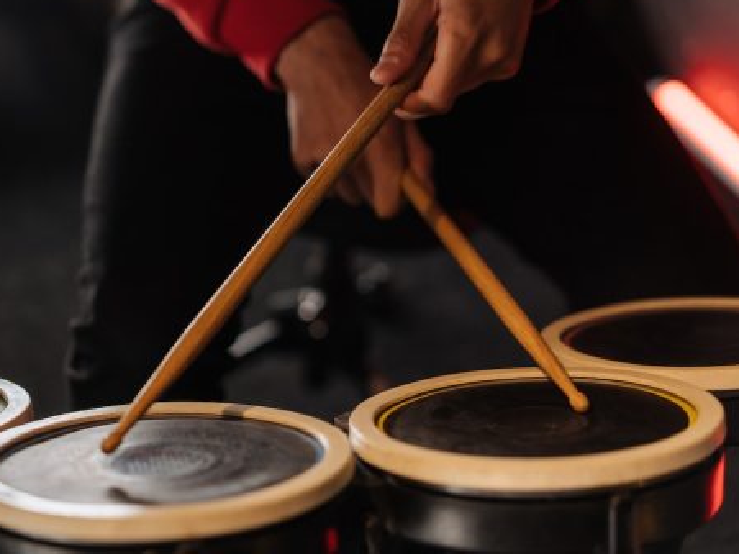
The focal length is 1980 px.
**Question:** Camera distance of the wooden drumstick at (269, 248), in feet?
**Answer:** 4.0 feet

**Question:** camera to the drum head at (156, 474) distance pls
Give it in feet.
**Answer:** 3.8 feet

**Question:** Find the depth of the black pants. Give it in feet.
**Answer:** 5.7 feet

